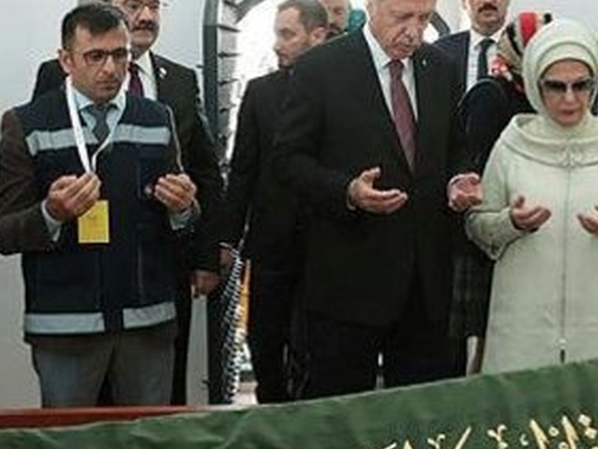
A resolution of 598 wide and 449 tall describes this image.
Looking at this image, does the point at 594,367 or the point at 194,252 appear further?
the point at 194,252

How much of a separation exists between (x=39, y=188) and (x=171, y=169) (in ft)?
1.11

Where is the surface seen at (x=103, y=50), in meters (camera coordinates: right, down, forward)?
(-0.48, -0.43, 3.20)

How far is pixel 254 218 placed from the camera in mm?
4050

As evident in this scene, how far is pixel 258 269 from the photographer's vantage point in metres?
4.08

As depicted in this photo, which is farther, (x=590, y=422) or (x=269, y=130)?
(x=269, y=130)

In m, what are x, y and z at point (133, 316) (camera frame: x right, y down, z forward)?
(-0.41, 0.23, 3.24)

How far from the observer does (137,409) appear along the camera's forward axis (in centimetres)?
228

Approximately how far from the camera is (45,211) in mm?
3088

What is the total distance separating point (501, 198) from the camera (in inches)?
123

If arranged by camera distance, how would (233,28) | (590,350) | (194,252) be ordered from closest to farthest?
(590,350) < (194,252) < (233,28)

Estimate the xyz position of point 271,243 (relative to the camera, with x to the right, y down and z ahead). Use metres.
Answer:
(-0.08, 0.06, 3.98)

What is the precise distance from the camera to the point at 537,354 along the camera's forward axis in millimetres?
3004

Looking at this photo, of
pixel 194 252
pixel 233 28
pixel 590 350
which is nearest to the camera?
pixel 590 350

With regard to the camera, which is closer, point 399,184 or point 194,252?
point 399,184

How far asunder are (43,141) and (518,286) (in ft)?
4.04

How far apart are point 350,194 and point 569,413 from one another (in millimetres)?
1355

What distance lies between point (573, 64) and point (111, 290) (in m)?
1.26

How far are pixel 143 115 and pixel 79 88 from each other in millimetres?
174

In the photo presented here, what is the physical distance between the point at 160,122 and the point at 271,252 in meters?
0.78

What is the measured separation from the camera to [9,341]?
15.9 feet

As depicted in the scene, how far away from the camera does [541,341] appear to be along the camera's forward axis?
3009mm

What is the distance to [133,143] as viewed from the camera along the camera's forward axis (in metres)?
3.29
